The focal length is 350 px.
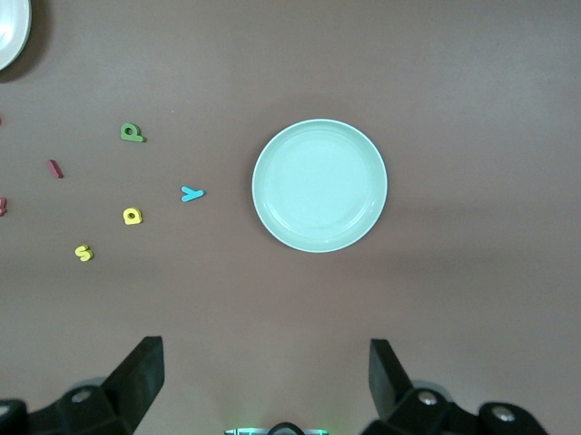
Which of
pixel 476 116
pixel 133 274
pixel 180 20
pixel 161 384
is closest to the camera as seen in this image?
pixel 161 384

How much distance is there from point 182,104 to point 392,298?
17.73 inches

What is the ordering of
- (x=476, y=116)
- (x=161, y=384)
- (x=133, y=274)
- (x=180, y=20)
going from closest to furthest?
(x=161, y=384) < (x=180, y=20) < (x=476, y=116) < (x=133, y=274)

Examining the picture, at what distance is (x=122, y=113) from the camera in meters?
0.511

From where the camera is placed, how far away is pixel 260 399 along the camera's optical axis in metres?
0.637

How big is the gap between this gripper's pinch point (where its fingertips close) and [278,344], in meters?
0.472

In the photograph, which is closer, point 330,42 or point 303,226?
point 330,42

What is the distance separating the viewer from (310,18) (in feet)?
1.575

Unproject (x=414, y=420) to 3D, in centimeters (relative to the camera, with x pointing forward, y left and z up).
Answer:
(9.5, -3.3, -5.5)

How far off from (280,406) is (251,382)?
7.2 cm

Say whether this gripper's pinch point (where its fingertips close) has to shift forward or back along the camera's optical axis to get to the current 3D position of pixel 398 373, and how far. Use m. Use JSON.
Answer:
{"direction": "back", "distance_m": 0.046}

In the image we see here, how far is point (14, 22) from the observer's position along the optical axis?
46.2 cm

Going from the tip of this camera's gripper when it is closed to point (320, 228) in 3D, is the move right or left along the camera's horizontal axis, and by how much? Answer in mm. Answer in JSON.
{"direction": "right", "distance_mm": 53}

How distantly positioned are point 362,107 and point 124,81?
344 mm

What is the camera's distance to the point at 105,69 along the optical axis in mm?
495

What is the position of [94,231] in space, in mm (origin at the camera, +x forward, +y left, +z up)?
(556, 316, -20)

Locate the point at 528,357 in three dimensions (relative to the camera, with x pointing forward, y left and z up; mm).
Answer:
(612, -416, -245)

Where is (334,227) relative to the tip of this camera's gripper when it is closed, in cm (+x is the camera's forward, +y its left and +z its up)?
(38.8, -7.6, 4.7)

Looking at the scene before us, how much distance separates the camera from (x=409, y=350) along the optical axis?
0.610m

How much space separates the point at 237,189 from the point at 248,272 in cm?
13.7

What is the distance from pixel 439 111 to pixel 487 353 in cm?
42.7

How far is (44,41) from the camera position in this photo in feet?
1.593

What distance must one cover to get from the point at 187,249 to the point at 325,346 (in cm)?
28.8

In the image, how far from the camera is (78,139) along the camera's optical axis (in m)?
0.519

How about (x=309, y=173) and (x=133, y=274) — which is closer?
(x=309, y=173)

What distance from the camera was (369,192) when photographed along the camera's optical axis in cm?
53.1

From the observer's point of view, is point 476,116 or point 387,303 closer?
point 476,116
